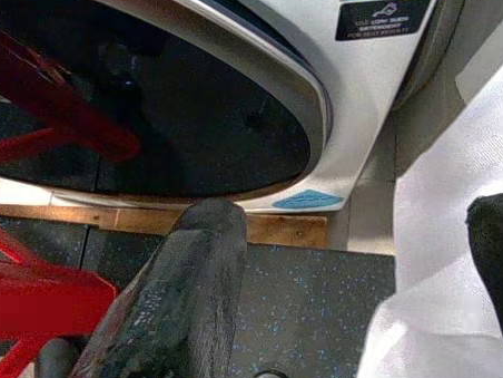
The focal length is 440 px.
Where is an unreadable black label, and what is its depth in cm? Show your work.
Position in the image: (383, 17)
Endpoints: (338, 22), (424, 14)
Size in pixels = sqrt((424 - 338)**2 + (22 - 14)**2) = 86 px
True size ~ 4.6 cm
Depth = focal length * true size / size in pixels = 440 * 4.6 / 86 = 23.5 cm
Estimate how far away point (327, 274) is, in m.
0.635
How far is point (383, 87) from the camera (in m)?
0.303
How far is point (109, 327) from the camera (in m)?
0.060
